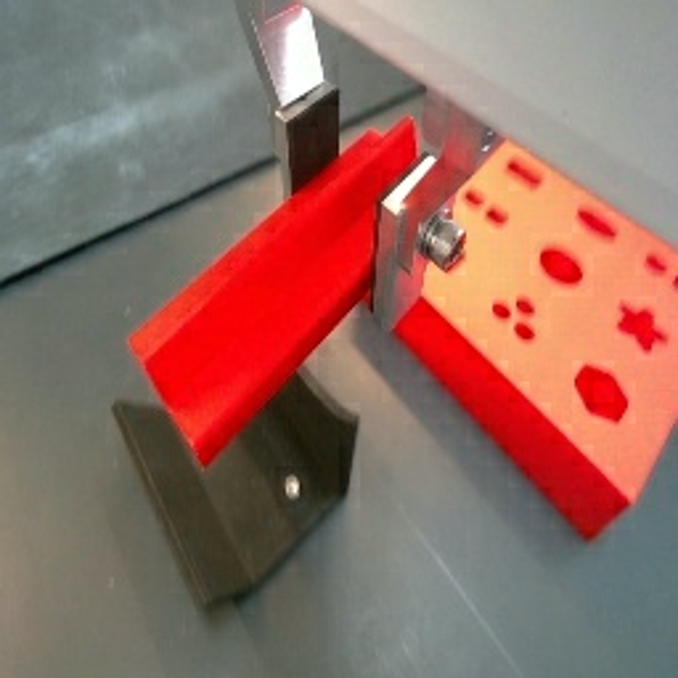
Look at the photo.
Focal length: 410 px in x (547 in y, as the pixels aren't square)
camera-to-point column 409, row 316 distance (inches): 13.1
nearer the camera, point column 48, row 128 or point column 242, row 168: point column 48, row 128
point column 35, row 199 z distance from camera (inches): 14.3
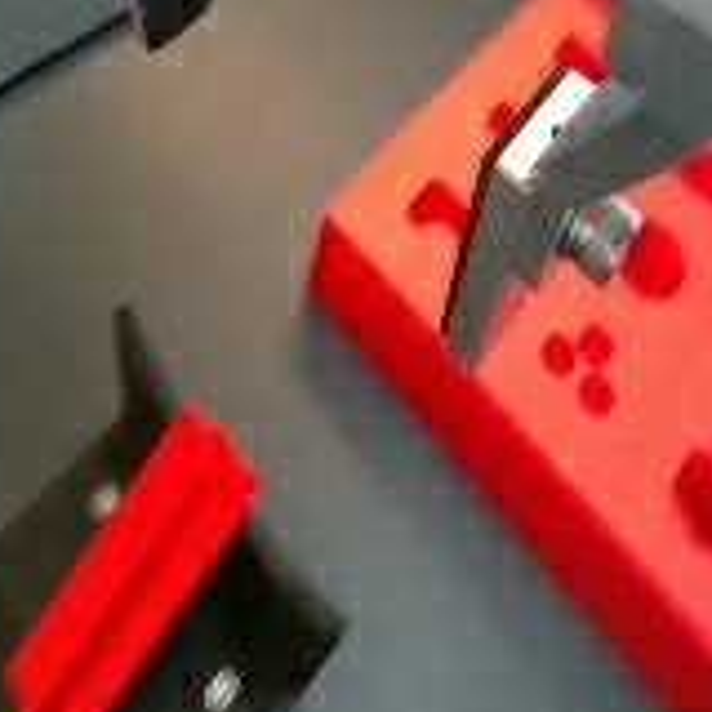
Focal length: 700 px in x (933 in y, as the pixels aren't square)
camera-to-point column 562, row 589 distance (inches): 13.4
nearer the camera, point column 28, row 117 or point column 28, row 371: point column 28, row 371
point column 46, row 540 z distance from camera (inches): 11.1
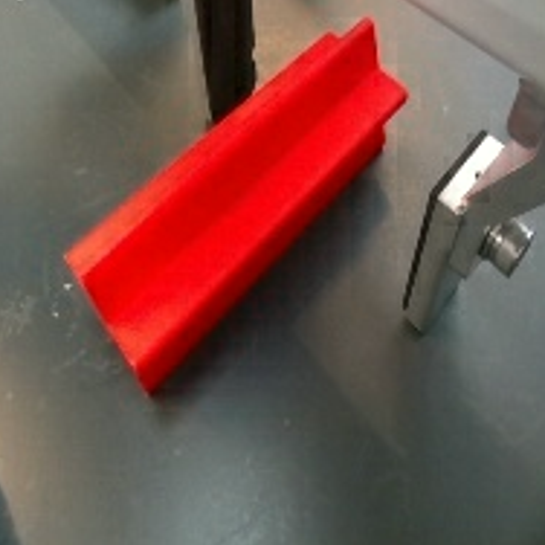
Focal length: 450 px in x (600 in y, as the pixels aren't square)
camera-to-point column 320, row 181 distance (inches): 4.9
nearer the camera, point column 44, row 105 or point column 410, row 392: point column 410, row 392
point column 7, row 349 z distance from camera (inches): 5.3
